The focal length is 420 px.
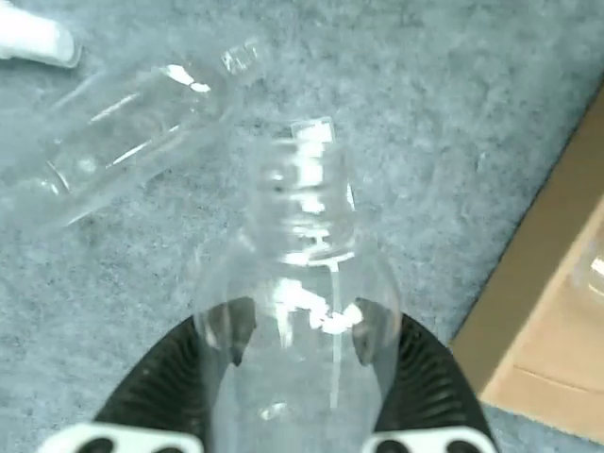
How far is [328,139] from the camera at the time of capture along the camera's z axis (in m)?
0.183

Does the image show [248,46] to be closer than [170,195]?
Yes

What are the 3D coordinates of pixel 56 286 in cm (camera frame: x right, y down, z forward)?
(-12.7, 3.0, 21.2)

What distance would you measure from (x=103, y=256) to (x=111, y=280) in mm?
13

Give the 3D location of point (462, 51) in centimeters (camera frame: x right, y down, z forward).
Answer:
(6.0, -7.0, 17.1)

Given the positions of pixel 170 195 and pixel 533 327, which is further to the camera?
pixel 170 195

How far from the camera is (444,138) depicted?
0.183 m

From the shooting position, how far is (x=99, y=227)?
0.659 ft

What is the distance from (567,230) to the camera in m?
0.161

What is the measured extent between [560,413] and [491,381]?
0.049 metres

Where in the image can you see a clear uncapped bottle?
(302, 283)

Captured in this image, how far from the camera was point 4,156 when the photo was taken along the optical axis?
0.623ft

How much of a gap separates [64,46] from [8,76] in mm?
31

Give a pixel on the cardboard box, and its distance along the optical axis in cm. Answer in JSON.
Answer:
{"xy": [556, 320], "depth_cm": 21.0}

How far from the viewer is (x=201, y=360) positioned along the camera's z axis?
0.327 feet

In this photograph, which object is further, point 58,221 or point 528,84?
point 58,221

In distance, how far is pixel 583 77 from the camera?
6.81 inches

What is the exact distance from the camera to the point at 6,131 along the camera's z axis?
0.186 m

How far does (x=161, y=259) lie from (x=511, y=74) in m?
0.175
